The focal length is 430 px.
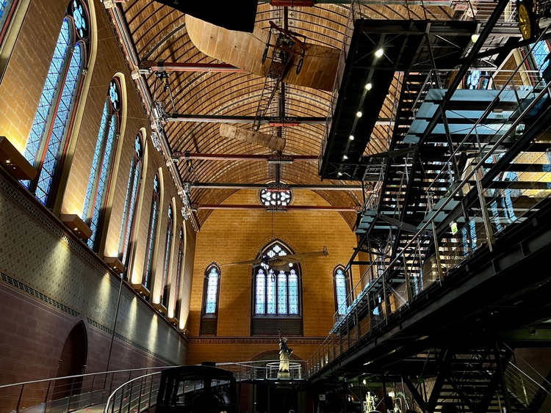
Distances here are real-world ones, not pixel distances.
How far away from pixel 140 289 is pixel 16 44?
38.4 feet

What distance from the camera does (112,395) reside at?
28.9ft

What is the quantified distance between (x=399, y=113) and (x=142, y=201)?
479 inches

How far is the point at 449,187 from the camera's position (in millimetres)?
11578

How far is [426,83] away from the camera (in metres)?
13.4

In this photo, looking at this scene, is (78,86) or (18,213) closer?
(18,213)

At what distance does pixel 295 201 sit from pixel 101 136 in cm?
2152

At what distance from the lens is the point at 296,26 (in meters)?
20.4

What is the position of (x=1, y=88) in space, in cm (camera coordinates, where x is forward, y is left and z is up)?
(909, 575, 248)

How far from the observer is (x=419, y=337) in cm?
966

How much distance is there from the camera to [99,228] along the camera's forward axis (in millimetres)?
15328

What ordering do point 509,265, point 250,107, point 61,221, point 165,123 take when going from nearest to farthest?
point 509,265
point 61,221
point 165,123
point 250,107

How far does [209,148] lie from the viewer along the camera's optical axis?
2867 centimetres

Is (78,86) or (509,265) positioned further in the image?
(78,86)

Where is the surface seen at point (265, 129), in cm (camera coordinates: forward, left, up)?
(3044, 70, 541)

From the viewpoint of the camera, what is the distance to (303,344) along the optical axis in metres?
30.8

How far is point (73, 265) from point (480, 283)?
36.4ft

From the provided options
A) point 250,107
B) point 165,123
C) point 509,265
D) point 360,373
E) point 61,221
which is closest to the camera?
point 509,265

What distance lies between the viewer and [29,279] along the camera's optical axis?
10.3m

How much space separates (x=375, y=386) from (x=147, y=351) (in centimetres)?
1225

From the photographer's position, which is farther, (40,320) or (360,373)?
(360,373)

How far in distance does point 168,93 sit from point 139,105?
2667 millimetres

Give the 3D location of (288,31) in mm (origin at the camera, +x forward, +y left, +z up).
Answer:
(15344, -455, 6187)
